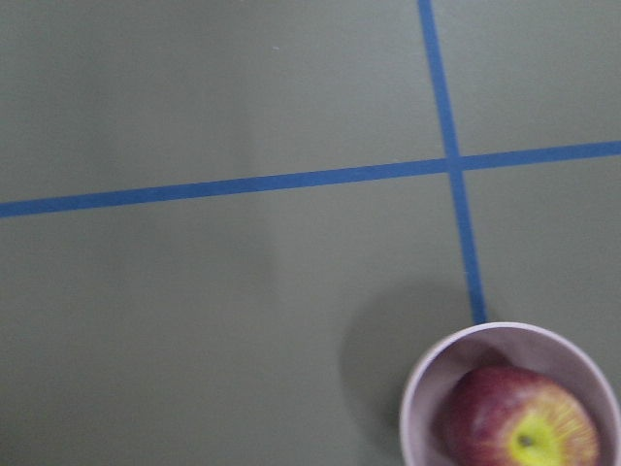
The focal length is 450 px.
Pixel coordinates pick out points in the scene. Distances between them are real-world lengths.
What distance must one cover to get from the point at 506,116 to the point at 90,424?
0.34 metres

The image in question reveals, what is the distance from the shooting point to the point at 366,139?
0.985ft

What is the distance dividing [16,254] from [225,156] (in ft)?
0.49

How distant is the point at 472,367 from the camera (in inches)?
11.12

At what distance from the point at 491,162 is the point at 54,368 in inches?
12.28

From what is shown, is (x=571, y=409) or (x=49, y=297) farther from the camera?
(x=49, y=297)

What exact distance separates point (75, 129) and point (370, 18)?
21.2cm

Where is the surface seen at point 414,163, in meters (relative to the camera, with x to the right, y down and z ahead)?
(0.069, -0.047, 0.300)

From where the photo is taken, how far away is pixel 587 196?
0.983 feet

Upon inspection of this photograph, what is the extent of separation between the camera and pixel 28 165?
0.30m

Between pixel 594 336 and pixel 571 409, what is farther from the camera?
pixel 594 336

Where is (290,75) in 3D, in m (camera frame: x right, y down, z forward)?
(-0.013, -0.108, 0.304)

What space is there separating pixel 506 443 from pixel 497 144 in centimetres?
18.5

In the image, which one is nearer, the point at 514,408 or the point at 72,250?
the point at 514,408

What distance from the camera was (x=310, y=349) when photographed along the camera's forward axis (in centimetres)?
28.7

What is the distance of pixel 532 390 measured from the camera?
0.852 ft

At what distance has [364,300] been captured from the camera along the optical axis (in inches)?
11.42

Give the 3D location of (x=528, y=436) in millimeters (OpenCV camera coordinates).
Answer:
(121, 112, 250)

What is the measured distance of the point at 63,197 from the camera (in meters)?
0.29

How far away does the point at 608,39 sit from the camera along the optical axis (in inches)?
12.22

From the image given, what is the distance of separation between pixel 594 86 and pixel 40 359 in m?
0.41
